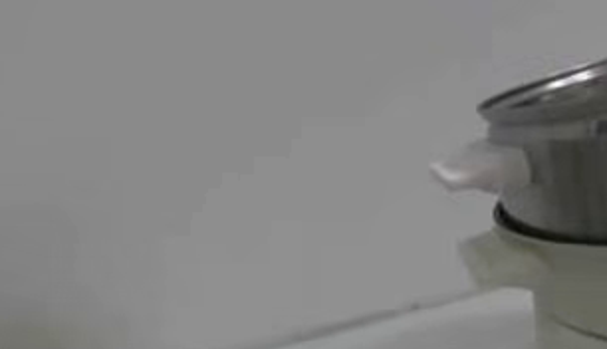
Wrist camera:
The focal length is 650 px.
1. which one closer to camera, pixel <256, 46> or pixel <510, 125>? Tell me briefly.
Pixel <510, 125>.
